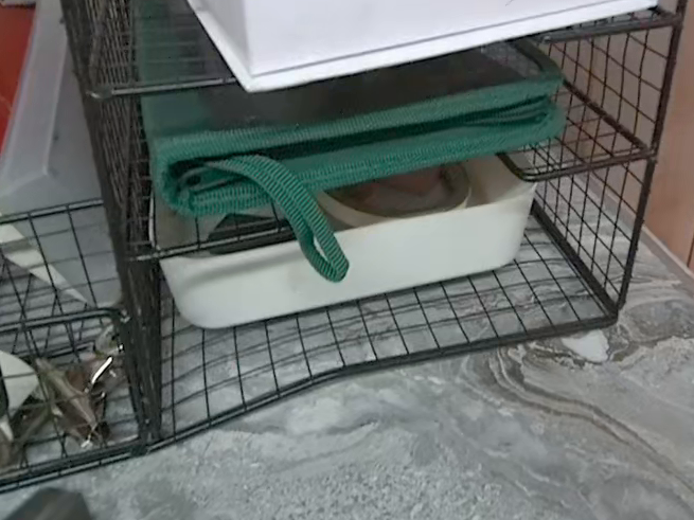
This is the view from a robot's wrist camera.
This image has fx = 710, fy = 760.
depth to the spot at pixel (551, 239): 405 mm.
camera-to-spot at pixel (175, 108) distance: 276 mm.
the spot at pixel (430, 317) z-depth: 364 mm.
the spot at pixel (457, 459) range from camera: 306 mm.
closer to viewer the spot at pixel (173, 183) vs the spot at pixel (443, 215): The spot at pixel (173, 183).
measured depth of the spot at pixel (328, 487): 303 mm.
the spot at pixel (443, 215) distance from the spot at pixel (328, 487): 118 mm.
